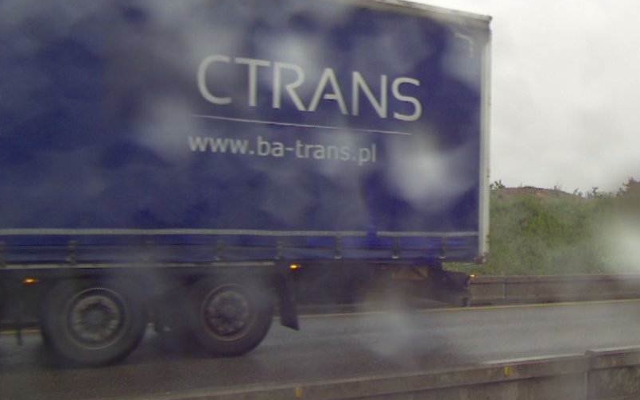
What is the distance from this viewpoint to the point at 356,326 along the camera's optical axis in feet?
29.8

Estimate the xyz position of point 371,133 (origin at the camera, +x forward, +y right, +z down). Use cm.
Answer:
(925, 62, -74)

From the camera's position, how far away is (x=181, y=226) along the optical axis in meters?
8.49

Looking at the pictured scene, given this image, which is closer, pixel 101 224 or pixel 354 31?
pixel 101 224

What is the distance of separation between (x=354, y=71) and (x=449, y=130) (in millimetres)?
1356

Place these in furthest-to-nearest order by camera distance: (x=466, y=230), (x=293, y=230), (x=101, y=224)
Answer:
(x=466, y=230)
(x=293, y=230)
(x=101, y=224)

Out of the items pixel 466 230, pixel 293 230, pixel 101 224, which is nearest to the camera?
pixel 101 224

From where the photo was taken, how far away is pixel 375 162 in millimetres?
9263

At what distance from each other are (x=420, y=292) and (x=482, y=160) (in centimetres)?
188

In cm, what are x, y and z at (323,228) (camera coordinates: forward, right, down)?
(901, 6, 31)

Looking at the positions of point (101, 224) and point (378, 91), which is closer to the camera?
point (101, 224)

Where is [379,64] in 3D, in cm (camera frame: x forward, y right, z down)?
(922, 71, -154)

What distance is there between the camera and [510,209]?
989 cm

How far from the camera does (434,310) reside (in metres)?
9.12

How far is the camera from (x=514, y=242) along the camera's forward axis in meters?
9.84

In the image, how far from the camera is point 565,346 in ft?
30.7

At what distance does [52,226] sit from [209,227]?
1.46 meters

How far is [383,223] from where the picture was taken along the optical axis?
30.4ft

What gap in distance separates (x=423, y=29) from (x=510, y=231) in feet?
8.87

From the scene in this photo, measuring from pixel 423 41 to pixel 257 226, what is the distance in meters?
2.92

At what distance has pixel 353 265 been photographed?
9.22 m

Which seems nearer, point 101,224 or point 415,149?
point 101,224

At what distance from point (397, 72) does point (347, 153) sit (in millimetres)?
1120
